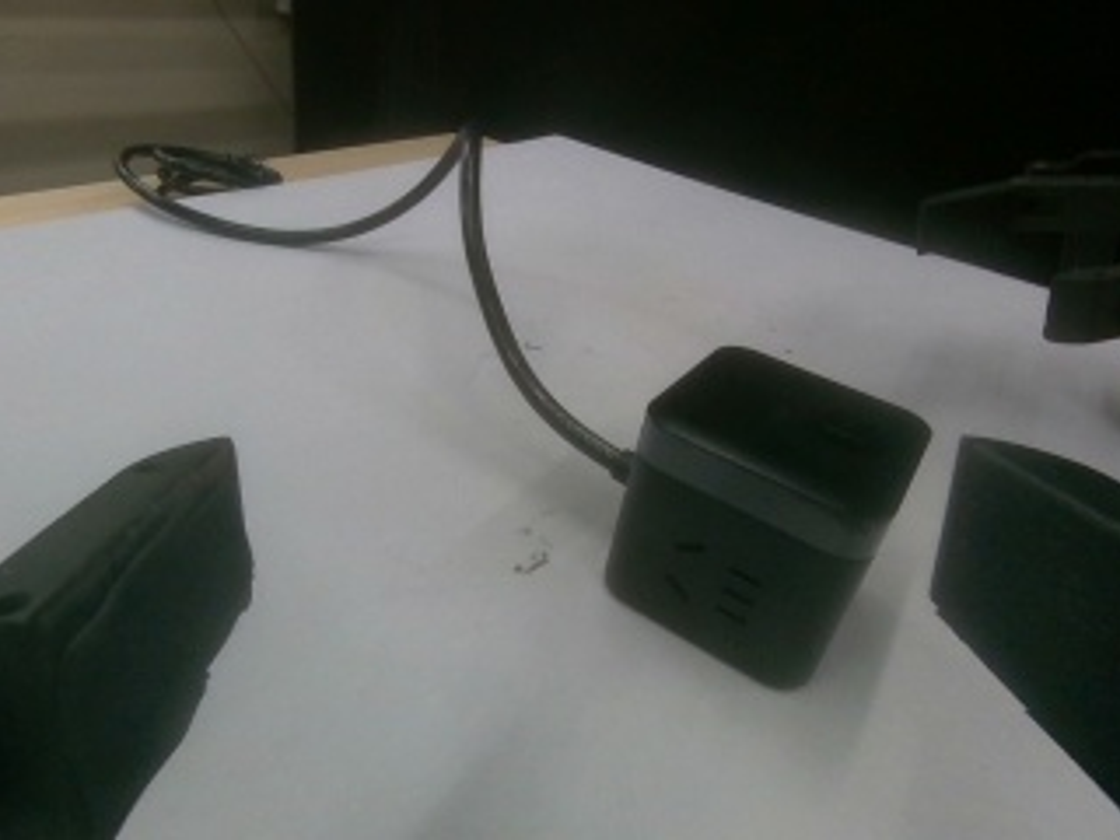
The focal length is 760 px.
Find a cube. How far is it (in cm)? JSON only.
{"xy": [764, 509], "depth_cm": 16.8}
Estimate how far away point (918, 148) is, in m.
0.575
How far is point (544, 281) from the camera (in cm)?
38.5
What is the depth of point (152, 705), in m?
0.065
